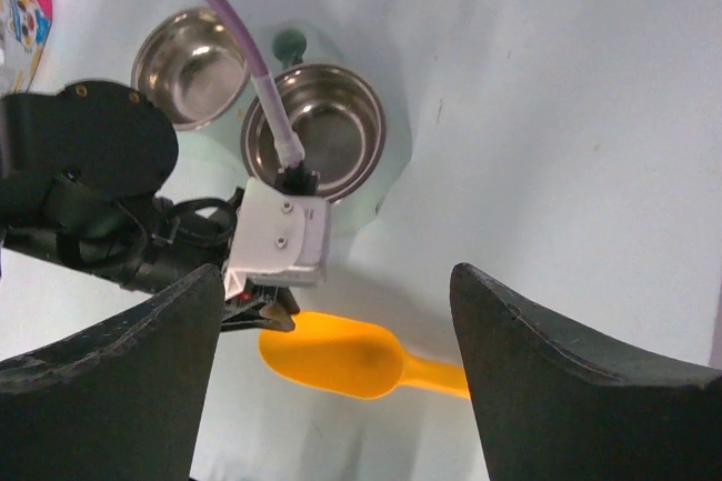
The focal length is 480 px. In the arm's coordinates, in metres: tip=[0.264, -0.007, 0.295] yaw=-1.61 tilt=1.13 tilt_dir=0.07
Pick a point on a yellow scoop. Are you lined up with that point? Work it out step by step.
Yellow scoop: pixel (341, 356)
Going straight down, the gripper lands at: (419, 309)
Gap right in the image ≈ -0.064 m
Gap up in the image ≈ -0.039 m
Image right, in the arm's axes = (cos(yaw), sin(yaw)) = (cos(-1.61), sin(-1.61)) = (-0.039, -0.999)
Image up, in the arm's axes = (-sin(yaw), cos(yaw)) = (0.999, -0.039)
Move = gap right × image right + gap up × image up = -0.064 × (-0.039, -0.999) + (-0.039) × (0.999, -0.039) = (-0.036, 0.065) m
Goal = tip + move = (0.264, -0.007) + (-0.036, 0.065) = (0.228, 0.058) m
Length of the move = √((-0.036)² + 0.065²) = 0.074 m
Lined up (within 0.02 m)? 0.074 ≥ 0.02, so no
